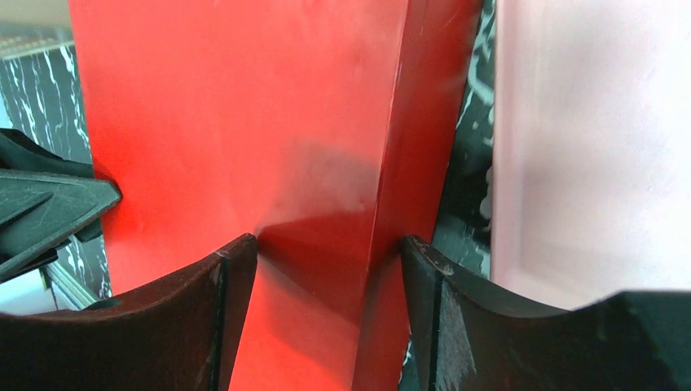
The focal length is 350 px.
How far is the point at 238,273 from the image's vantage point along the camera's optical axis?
12.1 cm

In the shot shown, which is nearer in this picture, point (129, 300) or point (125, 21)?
point (129, 300)

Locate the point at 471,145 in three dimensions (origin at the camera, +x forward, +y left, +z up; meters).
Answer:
(0.156, -0.055, 0.024)

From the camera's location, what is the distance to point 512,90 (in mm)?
138

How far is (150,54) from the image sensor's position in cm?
16.2

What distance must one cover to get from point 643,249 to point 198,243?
0.191 meters

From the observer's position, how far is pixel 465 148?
0.518ft

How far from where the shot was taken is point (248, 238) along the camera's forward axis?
0.451ft

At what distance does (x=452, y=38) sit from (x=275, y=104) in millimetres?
69

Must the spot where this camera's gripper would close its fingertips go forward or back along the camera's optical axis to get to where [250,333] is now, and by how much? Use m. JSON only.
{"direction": "forward", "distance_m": 0.023}

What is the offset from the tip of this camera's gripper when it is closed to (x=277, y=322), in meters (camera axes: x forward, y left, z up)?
(0.009, 0.023, -0.038)

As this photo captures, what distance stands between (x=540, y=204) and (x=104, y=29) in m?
0.223

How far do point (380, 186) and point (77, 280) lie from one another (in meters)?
0.656

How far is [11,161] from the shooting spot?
25.2 centimetres

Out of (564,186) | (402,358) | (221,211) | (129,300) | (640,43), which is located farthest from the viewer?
(402,358)

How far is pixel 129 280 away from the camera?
0.760 ft

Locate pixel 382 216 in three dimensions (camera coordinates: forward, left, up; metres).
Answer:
(0.122, -0.013, -0.006)

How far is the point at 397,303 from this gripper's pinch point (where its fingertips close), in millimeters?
45

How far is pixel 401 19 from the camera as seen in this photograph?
0.099 m

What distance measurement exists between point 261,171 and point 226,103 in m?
0.032

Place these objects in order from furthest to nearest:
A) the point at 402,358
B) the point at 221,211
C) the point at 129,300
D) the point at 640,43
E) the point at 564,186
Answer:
1. the point at 402,358
2. the point at 221,211
3. the point at 564,186
4. the point at 640,43
5. the point at 129,300

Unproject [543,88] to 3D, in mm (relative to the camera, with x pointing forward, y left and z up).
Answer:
(132, -75, 42)

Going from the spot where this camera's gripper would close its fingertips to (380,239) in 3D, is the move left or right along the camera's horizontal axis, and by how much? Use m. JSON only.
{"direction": "right", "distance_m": 0.020}

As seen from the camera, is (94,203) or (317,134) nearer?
(317,134)

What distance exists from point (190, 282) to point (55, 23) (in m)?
0.271

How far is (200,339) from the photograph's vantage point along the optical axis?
0.293 feet

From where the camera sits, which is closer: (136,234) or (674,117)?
(674,117)
